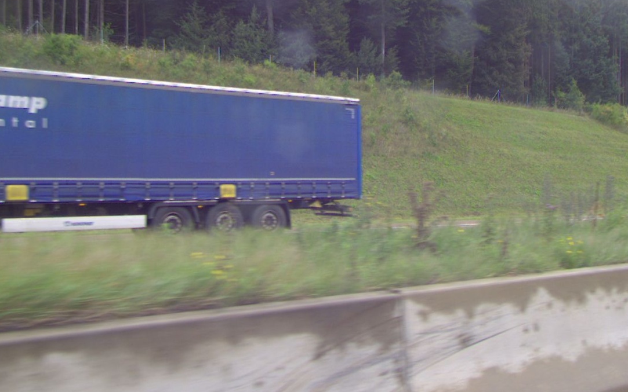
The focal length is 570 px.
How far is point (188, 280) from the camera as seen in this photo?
2859 mm

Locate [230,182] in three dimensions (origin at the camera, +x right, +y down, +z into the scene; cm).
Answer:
(-221, -34, 1511)

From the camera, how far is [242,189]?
1529 centimetres

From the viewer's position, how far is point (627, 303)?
4418 mm

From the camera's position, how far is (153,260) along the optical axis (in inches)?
132

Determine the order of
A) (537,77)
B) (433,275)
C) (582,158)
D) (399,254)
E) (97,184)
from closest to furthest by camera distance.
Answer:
(433,275), (399,254), (97,184), (582,158), (537,77)

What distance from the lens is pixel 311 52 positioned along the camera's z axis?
57.8 metres

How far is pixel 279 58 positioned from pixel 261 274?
187 feet

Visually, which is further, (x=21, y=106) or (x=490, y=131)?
(x=490, y=131)

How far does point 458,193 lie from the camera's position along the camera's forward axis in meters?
35.5

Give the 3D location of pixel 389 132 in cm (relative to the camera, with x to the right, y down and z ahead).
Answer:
(236, -191, 1784)

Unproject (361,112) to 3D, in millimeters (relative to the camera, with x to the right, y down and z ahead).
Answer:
(1457, -2467, 17389)

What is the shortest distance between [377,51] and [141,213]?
52187 mm

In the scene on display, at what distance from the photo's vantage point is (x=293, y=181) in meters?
16.1

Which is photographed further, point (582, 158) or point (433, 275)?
point (582, 158)

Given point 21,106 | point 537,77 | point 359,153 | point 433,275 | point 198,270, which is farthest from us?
point 537,77

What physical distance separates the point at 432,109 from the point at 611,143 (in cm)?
2014

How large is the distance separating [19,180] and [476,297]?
11.7 meters

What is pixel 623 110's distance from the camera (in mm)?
68443

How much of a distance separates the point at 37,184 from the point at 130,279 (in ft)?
37.1

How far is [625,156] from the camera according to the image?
55204mm

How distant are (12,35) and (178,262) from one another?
1679 inches
